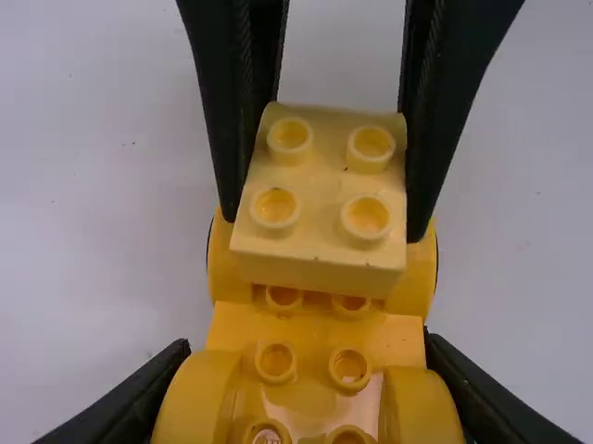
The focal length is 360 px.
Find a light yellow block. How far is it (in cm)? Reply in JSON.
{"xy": [320, 227], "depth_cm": 7.2}
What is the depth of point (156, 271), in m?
0.119
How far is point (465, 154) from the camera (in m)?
0.148
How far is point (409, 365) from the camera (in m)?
0.079
